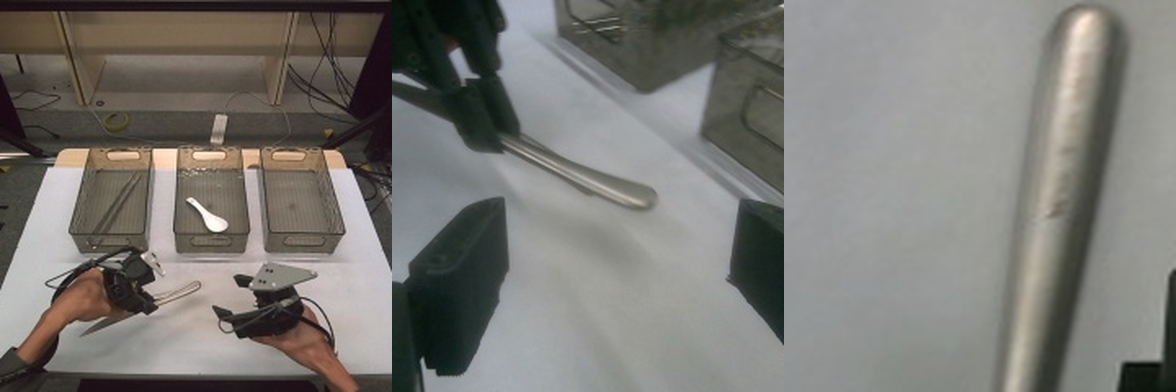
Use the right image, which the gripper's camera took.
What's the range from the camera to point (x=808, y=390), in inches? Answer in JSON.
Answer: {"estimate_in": 5.8}
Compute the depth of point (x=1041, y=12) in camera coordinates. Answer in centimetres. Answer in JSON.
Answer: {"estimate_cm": 14.8}
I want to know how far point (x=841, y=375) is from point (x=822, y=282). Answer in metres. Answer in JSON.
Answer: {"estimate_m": 0.016}
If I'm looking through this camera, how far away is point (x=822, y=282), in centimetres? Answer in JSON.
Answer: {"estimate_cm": 14.9}
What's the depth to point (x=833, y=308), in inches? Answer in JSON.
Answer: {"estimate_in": 5.8}
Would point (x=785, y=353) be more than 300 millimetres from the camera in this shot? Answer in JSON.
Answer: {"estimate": false}
